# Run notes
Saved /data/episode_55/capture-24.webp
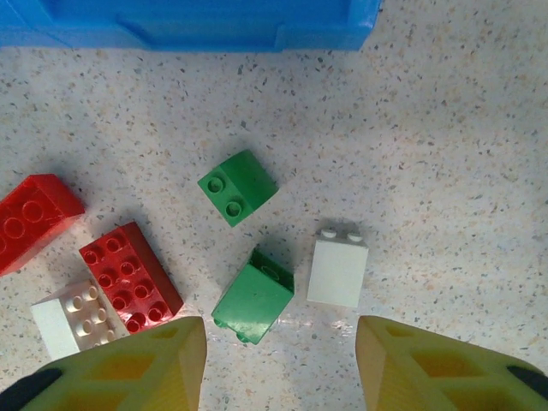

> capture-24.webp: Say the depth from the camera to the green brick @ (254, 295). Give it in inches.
7.3 inches.
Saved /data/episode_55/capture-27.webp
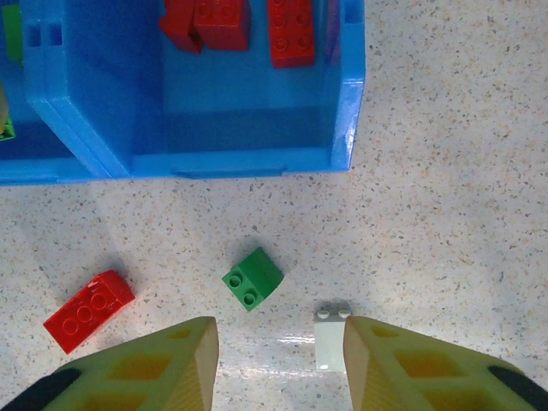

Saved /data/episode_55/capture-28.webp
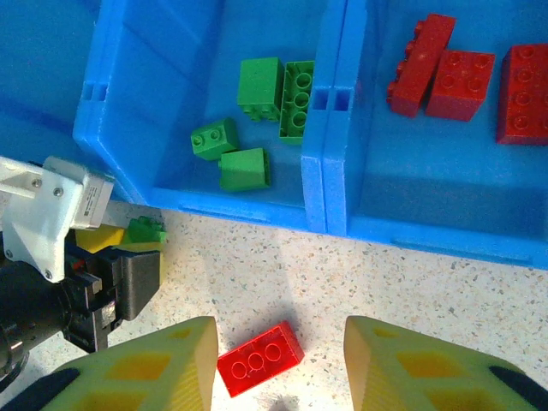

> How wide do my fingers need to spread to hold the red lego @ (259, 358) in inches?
1.2 inches.
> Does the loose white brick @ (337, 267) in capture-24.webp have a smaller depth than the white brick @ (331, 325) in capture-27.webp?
Yes.
